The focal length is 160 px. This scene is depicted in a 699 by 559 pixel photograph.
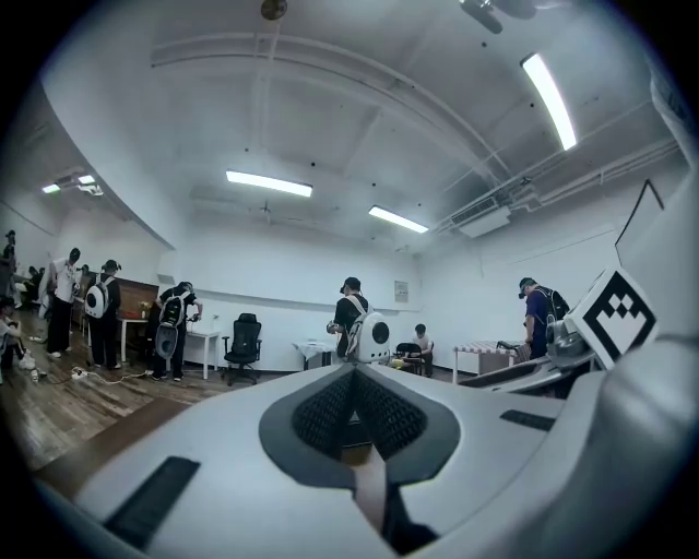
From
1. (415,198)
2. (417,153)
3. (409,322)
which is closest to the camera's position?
(417,153)

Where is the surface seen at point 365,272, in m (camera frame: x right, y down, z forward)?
(0.311, -0.212, 4.042)

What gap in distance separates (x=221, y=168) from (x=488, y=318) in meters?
5.778

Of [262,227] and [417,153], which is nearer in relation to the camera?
[417,153]

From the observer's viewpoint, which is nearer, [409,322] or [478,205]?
[478,205]

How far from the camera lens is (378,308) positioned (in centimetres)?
400.2

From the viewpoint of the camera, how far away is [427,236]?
12.598 ft

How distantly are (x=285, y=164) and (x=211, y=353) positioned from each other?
3.666 metres

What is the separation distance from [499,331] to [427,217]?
9.413ft

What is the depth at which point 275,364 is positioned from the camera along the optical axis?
2921mm

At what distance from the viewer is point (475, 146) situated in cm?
169.0

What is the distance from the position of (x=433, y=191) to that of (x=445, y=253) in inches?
71.73

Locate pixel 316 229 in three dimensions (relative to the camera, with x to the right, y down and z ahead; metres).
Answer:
(-0.852, -1.199, 3.724)

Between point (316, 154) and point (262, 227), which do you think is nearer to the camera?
point (316, 154)

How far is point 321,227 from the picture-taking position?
3675mm

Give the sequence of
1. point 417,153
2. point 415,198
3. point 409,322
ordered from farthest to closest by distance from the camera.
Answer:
point 409,322
point 415,198
point 417,153

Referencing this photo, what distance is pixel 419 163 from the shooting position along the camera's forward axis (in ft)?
7.252

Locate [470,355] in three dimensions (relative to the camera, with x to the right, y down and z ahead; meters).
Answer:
(2.532, 1.608, 2.958)

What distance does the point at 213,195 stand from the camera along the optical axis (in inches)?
101.73

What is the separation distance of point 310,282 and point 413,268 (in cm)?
300.9

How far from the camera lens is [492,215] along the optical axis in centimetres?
228.0

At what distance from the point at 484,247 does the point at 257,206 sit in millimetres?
4940

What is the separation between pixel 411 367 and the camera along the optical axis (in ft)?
7.877
